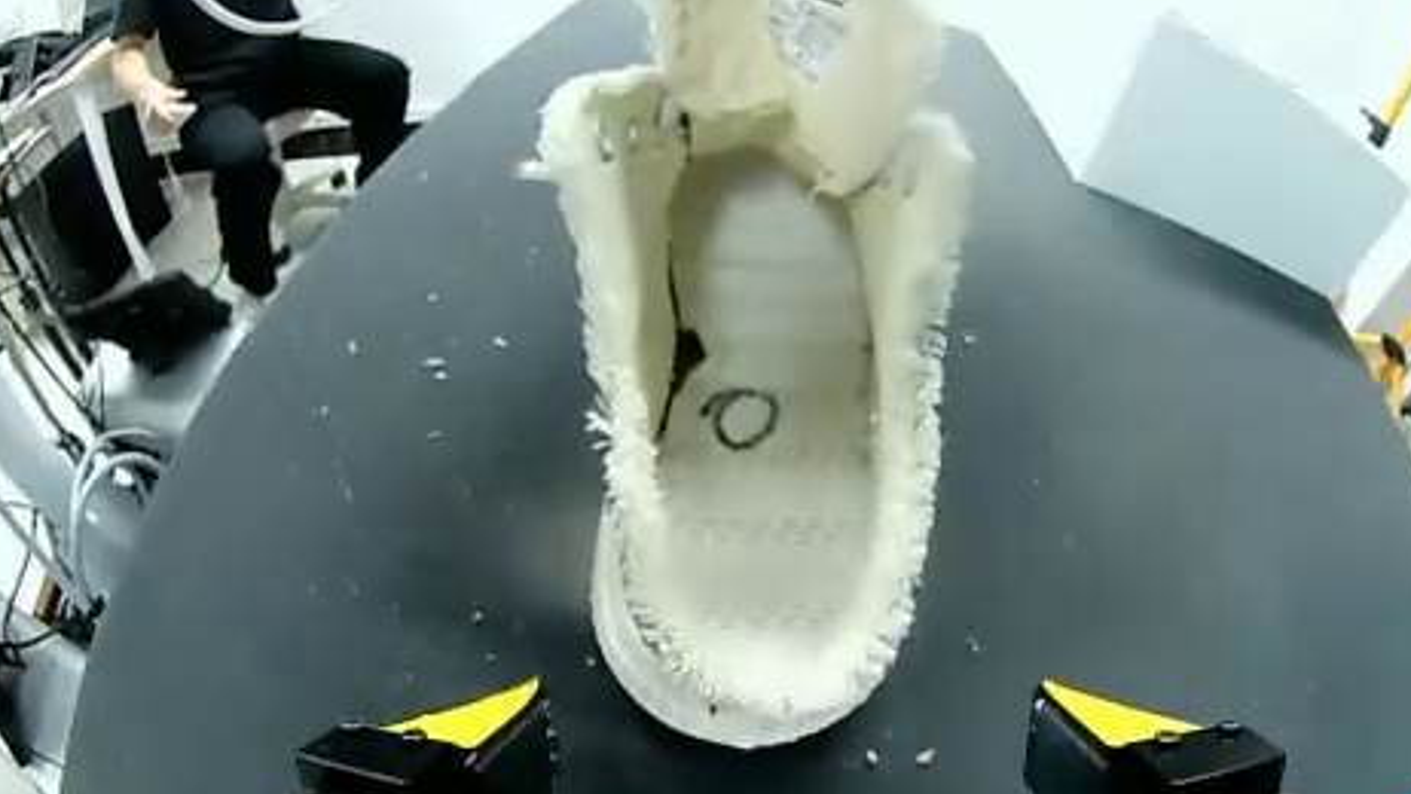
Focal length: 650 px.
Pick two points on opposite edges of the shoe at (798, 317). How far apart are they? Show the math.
Physical size ≈ 8.0 cm
Endpoints: (586, 352), (954, 293)
Size in the image = √((954 - 586)² + (352 - 293)²) = 373 px
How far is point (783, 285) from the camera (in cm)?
20.8
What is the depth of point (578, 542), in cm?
16.9
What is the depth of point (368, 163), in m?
1.137
